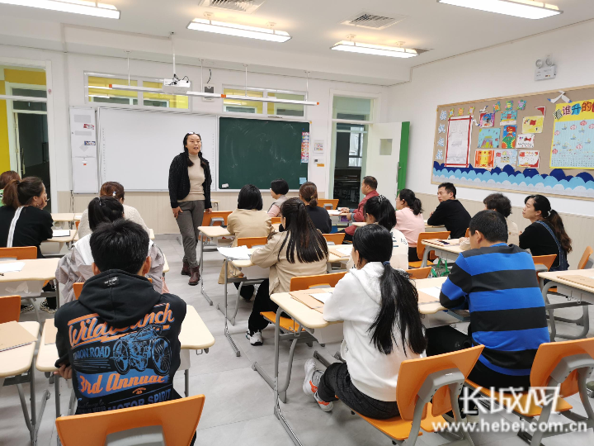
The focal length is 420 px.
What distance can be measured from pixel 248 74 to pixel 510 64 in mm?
4286

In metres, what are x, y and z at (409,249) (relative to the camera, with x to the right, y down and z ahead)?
(1.24, 0.30, 4.61)

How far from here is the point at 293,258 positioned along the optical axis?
2.97 m

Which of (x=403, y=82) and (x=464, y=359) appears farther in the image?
(x=403, y=82)

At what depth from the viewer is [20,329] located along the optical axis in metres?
1.84

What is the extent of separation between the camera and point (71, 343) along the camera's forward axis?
1264mm

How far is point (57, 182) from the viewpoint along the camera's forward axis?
22.1 ft

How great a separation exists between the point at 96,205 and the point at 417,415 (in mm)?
2077

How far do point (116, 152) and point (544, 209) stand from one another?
6.15 meters

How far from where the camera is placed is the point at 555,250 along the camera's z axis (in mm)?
3730

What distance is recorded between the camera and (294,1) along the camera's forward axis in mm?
4828

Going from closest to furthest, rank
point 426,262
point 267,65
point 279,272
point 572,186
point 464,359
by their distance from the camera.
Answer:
1. point 464,359
2. point 279,272
3. point 426,262
4. point 572,186
5. point 267,65

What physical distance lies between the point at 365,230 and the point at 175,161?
11.7 feet

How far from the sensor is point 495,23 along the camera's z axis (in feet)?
17.4

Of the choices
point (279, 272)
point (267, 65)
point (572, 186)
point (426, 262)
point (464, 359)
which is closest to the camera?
point (464, 359)

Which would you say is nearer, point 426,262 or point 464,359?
point 464,359

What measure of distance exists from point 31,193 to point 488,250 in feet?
11.0

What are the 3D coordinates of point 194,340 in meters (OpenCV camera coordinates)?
(-0.44, 0.50, 1.79)

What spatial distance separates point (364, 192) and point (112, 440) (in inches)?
194

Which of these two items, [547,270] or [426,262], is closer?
[547,270]

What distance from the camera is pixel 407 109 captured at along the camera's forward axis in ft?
27.0

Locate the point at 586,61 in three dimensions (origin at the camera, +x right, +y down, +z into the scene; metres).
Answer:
(3.58, -1.99, 5.16)

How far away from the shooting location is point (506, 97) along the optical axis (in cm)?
615
